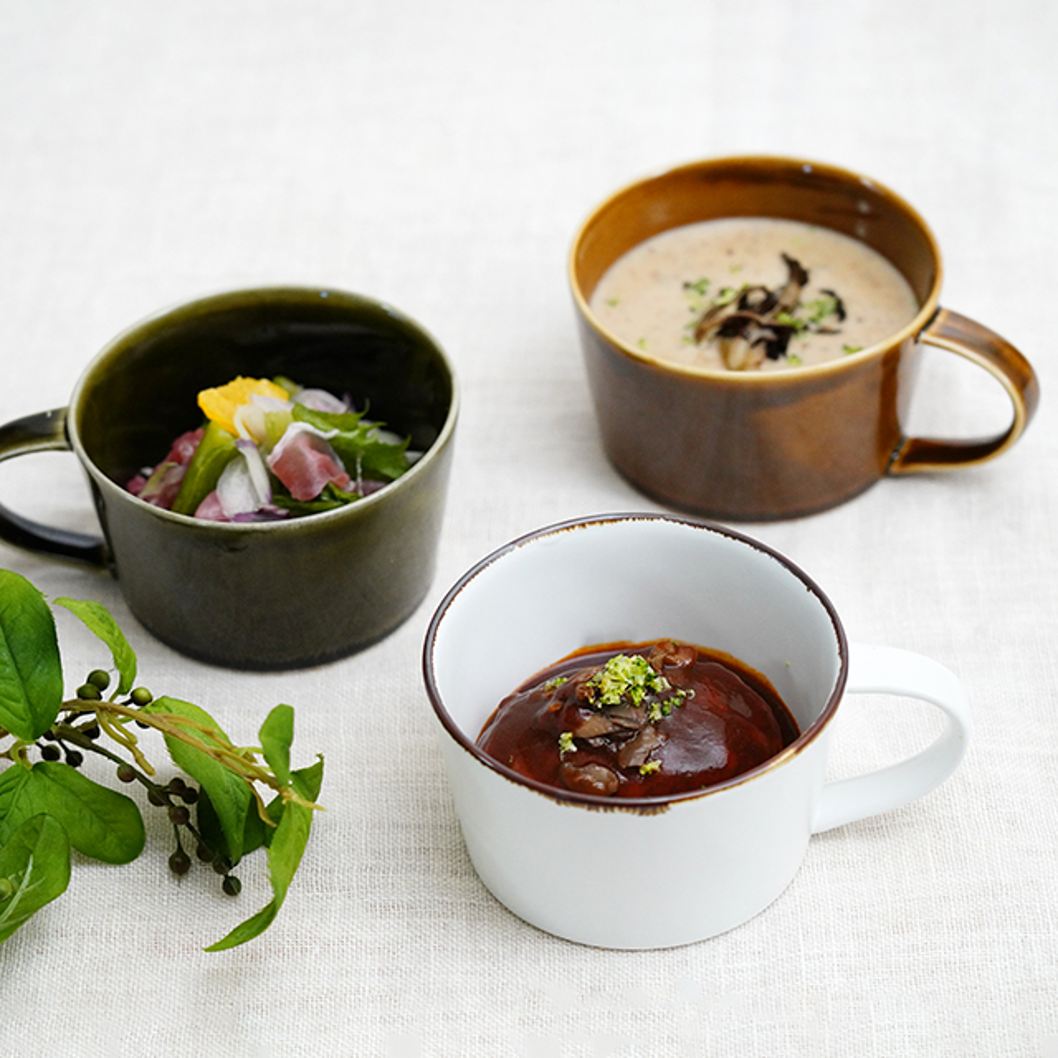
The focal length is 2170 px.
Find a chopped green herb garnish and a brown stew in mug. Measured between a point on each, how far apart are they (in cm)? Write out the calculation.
Chopped green herb garnish: pixel (625, 681), depth: about 54.3 cm
Brown stew in mug: pixel (640, 719), depth: about 53.8 cm
Offset across the image: about 1.0 cm
Depth offset = 54.3 - 53.8 = 0.5 cm
Distance = sqrt(offset across the image^2 + depth offset^2) = sqrt(1.0^2 + 0.5^2) = 1.1 cm
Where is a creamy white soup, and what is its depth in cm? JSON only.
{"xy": [752, 296], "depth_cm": 70.1}
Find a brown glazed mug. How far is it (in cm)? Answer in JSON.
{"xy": [794, 405], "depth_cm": 64.8}
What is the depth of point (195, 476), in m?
0.629
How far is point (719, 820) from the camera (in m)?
0.517
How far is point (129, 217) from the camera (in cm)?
84.0
